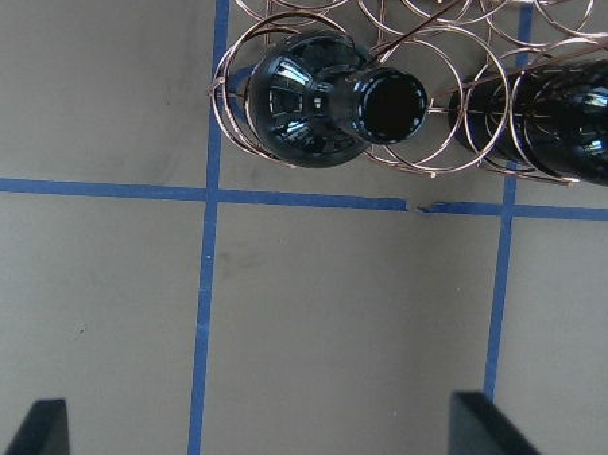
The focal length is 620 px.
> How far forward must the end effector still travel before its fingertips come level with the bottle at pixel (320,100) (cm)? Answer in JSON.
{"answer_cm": 13.1}
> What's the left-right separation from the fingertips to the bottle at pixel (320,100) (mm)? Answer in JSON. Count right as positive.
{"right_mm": 38}
